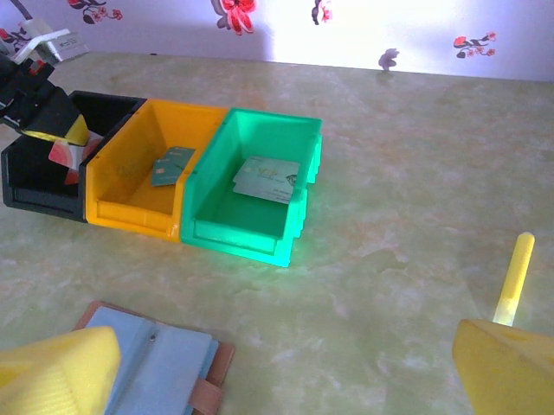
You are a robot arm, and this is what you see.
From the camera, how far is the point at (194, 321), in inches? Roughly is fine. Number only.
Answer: 13
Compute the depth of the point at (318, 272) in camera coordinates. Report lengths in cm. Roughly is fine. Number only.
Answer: 37
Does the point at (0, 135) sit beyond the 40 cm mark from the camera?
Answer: Yes.
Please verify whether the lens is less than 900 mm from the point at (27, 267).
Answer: Yes.
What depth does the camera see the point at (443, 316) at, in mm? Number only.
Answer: 329
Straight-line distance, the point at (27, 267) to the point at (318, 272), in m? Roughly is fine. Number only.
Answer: 0.33
